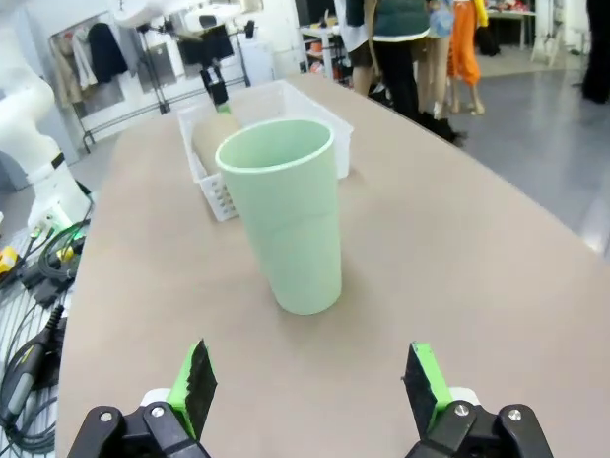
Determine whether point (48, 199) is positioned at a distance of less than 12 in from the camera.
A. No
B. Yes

A. No

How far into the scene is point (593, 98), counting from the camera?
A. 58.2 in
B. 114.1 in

B. 114.1 in

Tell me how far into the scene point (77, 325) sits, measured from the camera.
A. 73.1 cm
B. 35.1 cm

B. 35.1 cm

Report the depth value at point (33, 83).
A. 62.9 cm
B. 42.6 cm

A. 62.9 cm

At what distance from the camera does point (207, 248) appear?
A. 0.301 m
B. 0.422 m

B. 0.422 m

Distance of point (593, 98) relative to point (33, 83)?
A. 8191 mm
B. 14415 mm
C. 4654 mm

C. 4654 mm

